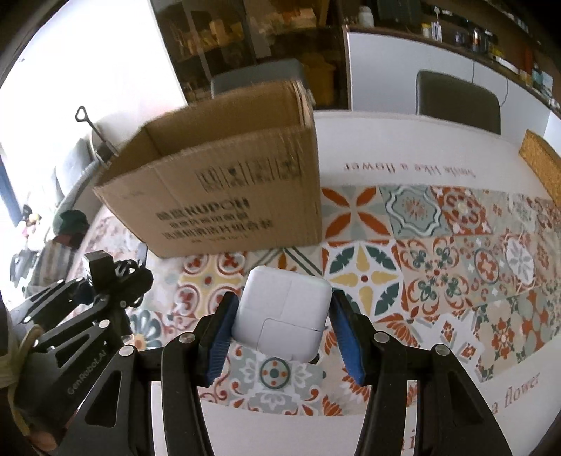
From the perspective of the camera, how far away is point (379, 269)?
0.22 meters

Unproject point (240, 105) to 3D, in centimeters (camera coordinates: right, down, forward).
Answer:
(-5.7, -17.5, 23.5)

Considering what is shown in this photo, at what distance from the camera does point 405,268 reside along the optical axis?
0.706 ft

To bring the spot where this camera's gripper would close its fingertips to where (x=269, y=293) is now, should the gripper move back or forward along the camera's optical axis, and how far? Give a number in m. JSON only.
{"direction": "back", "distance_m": 0.030}

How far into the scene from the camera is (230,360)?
19.1 cm

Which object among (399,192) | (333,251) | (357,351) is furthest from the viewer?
(399,192)

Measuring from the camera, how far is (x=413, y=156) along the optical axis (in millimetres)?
325

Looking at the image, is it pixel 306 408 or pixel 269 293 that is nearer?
pixel 269 293

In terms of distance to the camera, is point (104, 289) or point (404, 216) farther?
point (404, 216)

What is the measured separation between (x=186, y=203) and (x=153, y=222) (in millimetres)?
61

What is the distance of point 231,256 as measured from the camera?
0.869ft

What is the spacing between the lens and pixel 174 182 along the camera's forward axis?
0.16m

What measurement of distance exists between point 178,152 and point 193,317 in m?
0.24

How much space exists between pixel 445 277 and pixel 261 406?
240mm

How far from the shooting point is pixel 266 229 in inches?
8.77

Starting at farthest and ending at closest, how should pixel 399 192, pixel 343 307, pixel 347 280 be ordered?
pixel 399 192 → pixel 347 280 → pixel 343 307

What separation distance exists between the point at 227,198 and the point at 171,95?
1.57m

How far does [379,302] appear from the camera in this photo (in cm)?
20.0

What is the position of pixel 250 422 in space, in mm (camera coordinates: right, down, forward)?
(-32, 172, 151)

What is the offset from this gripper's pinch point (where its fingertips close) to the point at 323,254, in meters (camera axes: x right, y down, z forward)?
(0.044, -0.021, 0.115)

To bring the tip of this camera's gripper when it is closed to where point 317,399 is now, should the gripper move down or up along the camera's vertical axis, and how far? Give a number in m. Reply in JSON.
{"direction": "down", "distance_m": 0.108}

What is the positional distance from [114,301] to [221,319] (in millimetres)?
82

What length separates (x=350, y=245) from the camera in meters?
0.24

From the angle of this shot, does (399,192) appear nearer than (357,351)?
No

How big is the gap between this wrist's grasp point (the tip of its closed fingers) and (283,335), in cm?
4.0

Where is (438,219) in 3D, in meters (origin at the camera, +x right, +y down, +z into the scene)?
(0.213, -0.030, 0.242)

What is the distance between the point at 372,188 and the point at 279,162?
194mm
